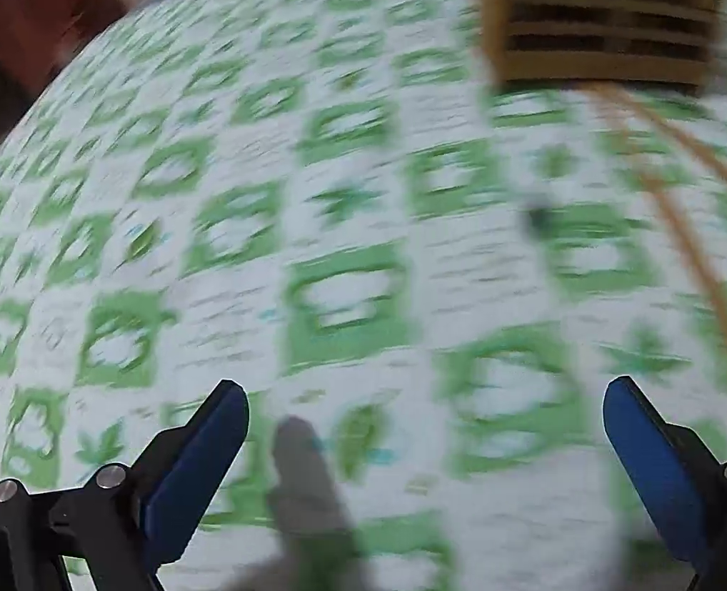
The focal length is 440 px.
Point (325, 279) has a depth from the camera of 15.8 cm.
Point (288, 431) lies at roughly 13.0 cm from the camera.
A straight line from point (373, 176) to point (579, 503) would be 14.8 cm long.
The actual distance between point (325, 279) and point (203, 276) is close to 5.1 cm.
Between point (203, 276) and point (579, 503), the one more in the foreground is point (579, 503).
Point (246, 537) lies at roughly 11.3 cm from the camera.
